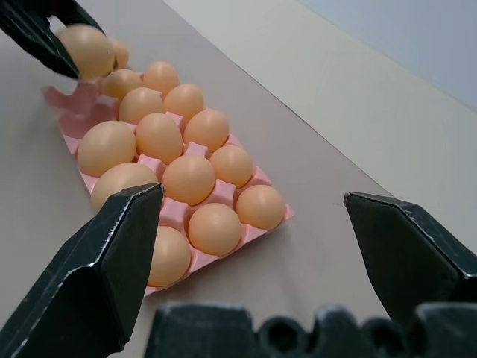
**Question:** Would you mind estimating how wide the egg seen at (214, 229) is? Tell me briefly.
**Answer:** 0.037 metres, roughly.

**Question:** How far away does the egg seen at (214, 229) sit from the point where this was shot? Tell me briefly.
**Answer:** The egg seen at (214, 229) sits about 0.204 metres away.

